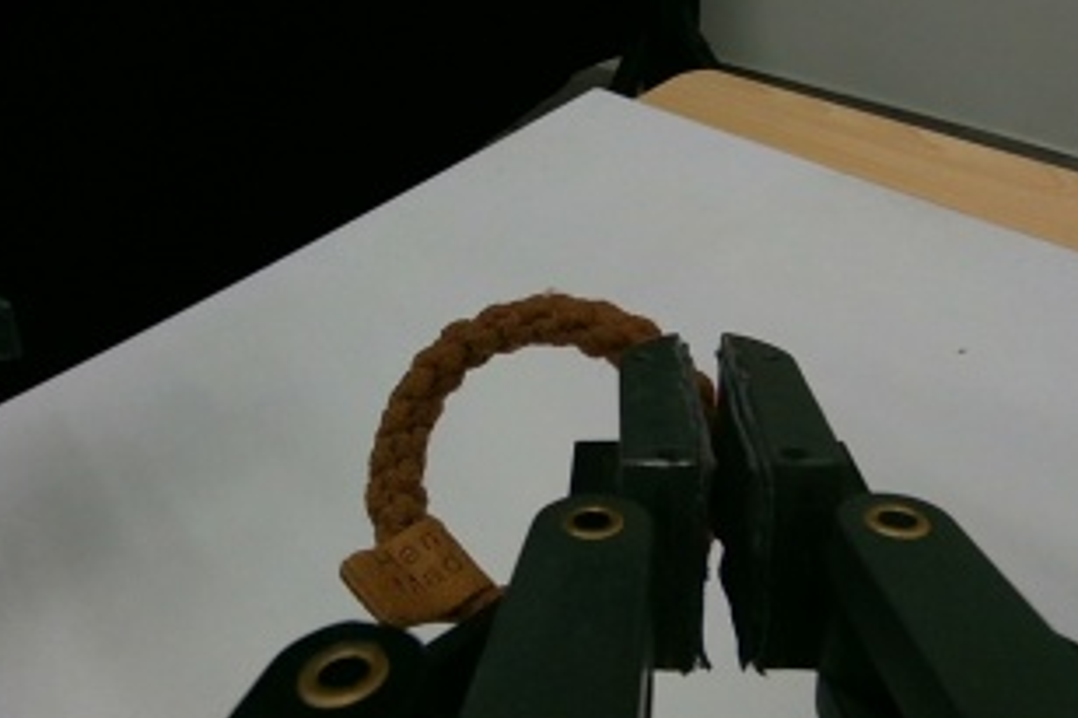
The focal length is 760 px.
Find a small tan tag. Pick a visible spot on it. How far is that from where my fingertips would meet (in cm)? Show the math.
Where the fingertips would meet: at (695, 394), depth ≈ 11.2 cm
Small tan tag: at (418, 583), depth ≈ 8.1 cm
Ahead = object depth - fingertip depth = 8.1 - 11.2 = -3.1 cm
Right of the fingertips ≈ -3.2 cm
Down from the fingertips ≈ 1.8 cm
Straight-line distance = √(ahead² + right² + down²) = √((-3.1)² + (-3.2)² + 1.8²) = 4.8 cm
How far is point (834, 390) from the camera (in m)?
0.296
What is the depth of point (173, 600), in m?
0.269
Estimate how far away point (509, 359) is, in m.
0.338
